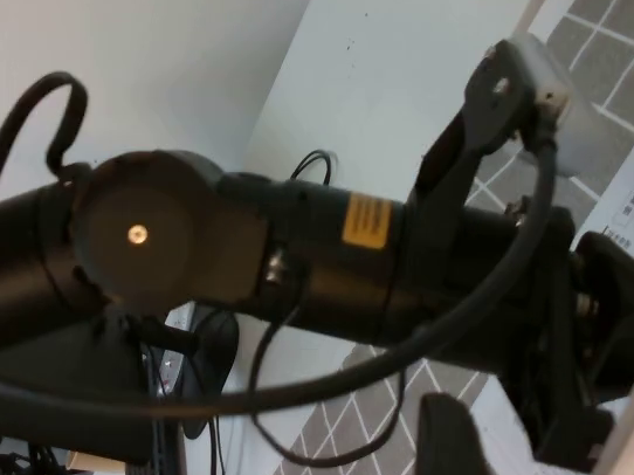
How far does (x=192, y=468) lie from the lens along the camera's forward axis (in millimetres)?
823

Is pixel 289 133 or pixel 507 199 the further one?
pixel 289 133

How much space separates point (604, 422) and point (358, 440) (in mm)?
335

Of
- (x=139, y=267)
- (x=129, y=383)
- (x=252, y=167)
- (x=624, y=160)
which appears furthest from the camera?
(x=252, y=167)

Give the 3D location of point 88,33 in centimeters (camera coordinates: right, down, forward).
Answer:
(-33.0, -29.4, 102.8)

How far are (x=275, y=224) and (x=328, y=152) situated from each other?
1.833ft

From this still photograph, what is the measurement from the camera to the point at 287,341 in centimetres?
70.8

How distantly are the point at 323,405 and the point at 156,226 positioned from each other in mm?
391

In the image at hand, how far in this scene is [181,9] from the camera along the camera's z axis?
41.12 inches

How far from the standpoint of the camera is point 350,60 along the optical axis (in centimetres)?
83.0

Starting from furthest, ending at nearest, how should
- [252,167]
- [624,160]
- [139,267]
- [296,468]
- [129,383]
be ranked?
[252,167], [129,383], [296,468], [624,160], [139,267]

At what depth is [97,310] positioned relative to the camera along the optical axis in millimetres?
262

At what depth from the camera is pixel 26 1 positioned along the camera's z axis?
97.9 centimetres

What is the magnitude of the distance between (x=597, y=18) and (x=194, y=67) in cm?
75.4

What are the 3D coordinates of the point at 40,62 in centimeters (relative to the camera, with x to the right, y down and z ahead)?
(-40.1, -25.4, 103.2)

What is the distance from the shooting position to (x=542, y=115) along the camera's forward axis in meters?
0.215

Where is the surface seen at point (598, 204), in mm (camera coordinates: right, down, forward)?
(152, -18, 393)

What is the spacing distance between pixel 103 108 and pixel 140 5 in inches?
6.71

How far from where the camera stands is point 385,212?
0.814 feet

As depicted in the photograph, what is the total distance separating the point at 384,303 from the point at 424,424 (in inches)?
5.38

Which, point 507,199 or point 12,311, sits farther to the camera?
point 507,199

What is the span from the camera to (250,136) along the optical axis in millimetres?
1177
